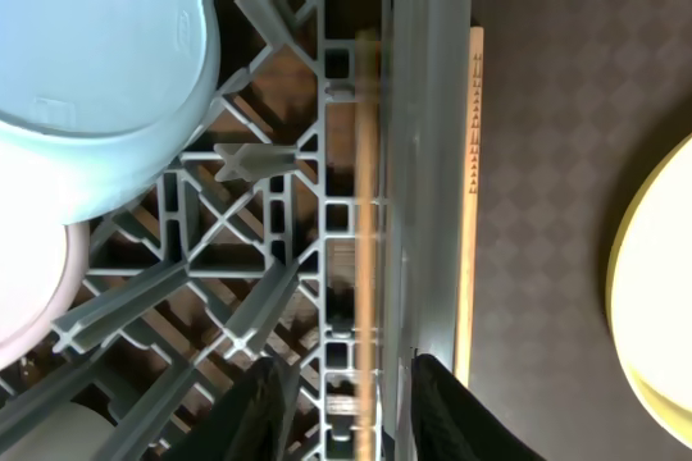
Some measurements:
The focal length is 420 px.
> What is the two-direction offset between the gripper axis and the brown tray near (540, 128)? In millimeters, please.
right by 93 millimeters / up by 31 millimeters
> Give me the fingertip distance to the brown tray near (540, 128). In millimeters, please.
approx. 156 millimeters
